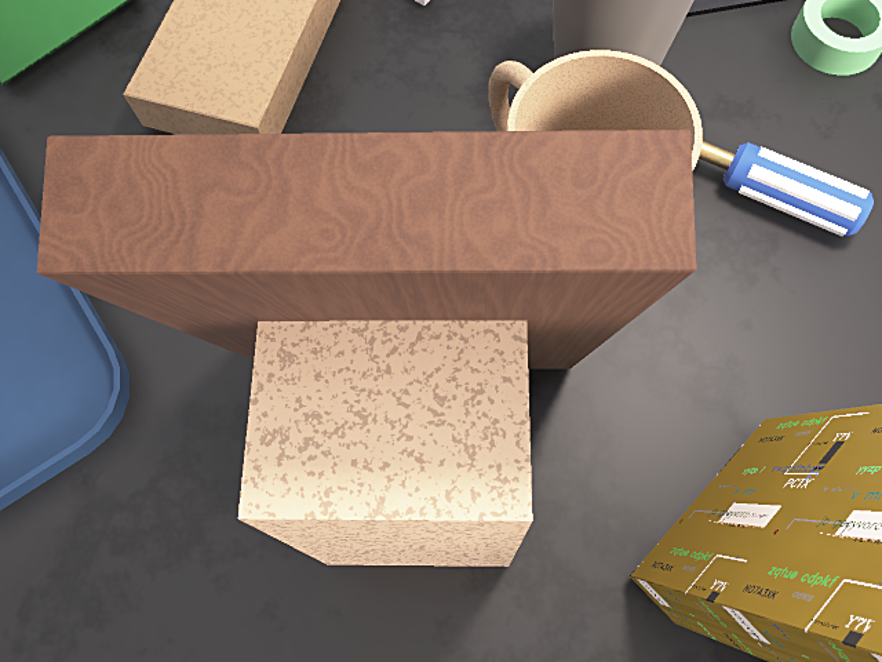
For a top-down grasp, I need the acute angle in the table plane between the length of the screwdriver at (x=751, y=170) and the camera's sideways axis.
Roughly 29°
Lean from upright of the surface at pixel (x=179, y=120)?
Roughly 0°
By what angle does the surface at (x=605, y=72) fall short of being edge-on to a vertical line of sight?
Roughly 1°
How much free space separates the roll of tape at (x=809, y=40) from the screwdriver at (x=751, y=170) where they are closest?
Roughly 0.076 m
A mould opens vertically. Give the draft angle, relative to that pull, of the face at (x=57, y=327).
Roughly 90°
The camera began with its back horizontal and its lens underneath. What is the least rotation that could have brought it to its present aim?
Roughly 21°
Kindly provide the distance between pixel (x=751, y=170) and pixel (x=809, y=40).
Roughly 0.101 m
